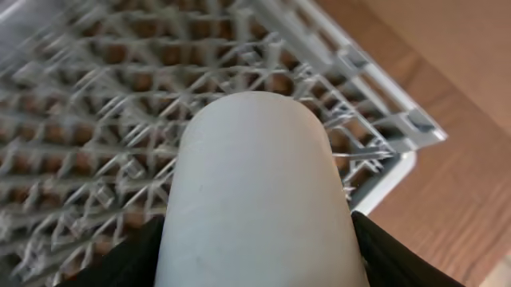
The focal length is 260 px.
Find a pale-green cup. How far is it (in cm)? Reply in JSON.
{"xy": [255, 183], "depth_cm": 7.3}
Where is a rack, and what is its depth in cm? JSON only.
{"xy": [89, 119], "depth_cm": 33.9}
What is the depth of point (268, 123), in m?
0.086
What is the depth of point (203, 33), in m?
0.351
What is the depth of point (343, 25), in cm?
37.5
